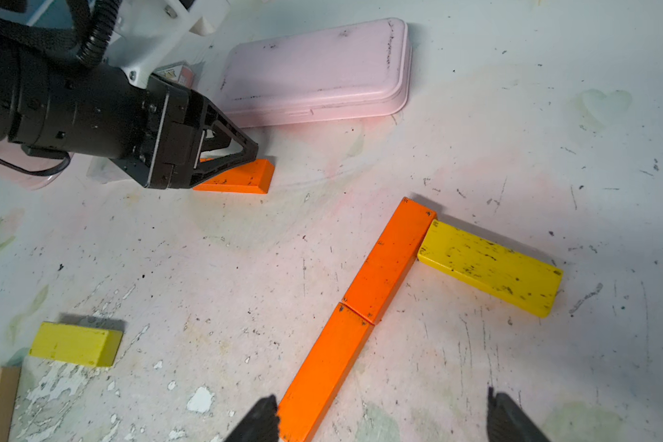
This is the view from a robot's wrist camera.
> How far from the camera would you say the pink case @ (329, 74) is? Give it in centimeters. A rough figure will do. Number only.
30
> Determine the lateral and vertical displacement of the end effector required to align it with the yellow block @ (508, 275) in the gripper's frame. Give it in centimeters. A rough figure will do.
9 to the right and 3 down
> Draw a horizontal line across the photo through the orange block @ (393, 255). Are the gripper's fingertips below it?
yes
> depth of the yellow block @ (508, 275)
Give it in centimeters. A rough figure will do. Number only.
21
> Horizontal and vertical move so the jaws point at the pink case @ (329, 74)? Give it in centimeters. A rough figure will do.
4 to the left and 7 up
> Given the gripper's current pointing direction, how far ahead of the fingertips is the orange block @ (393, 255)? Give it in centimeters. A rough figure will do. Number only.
14
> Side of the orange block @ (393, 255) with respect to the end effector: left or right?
right
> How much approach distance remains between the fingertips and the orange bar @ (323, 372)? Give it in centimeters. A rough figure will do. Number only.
9
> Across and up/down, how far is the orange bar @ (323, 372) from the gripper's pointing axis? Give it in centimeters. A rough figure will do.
4 to the left and 10 down
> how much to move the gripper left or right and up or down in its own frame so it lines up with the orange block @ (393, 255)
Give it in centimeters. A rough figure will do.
1 to the right and 4 down
